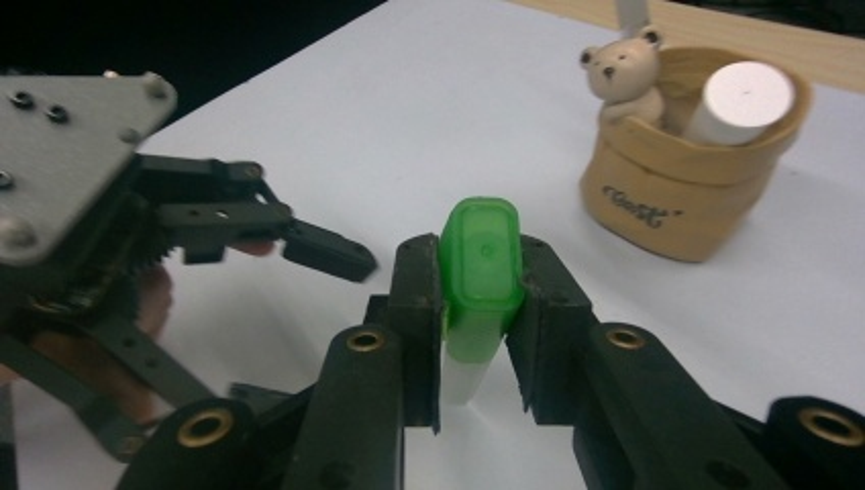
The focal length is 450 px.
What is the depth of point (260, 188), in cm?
19.3
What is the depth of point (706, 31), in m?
0.383
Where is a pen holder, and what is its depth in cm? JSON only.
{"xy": [696, 178], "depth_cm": 18.1}
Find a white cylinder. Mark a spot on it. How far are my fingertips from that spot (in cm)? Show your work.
Where the fingertips would meet: at (466, 270), depth: about 11.2 cm
White cylinder: at (741, 96), depth: about 15.6 cm
Forward = object depth - fingertip depth = 15.6 - 11.2 = 4.4 cm
Right of the fingertips: about 10.1 cm
Down from the fingertips: about -5.9 cm
Total distance = sqrt(forward^2 + right^2 + down^2) = sqrt(4.4^2 + 10.1^2 + (-5.9)^2) = 12.5 cm
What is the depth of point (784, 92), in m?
0.153
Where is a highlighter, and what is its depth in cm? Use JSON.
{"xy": [480, 268], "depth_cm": 8.8}
